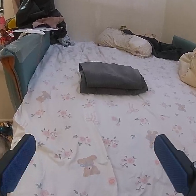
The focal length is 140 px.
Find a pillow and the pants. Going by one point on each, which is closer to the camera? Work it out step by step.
Pillow: at (125, 42), depth ≈ 121.4 cm
Pants: at (112, 82), depth ≈ 57.9 cm
Comparison: 57.9 < 121.4
Closer: pants
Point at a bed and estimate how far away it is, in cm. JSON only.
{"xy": [116, 176], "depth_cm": 29.1}
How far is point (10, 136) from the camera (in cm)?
73.0
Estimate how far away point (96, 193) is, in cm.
24.9
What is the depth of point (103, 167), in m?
0.310
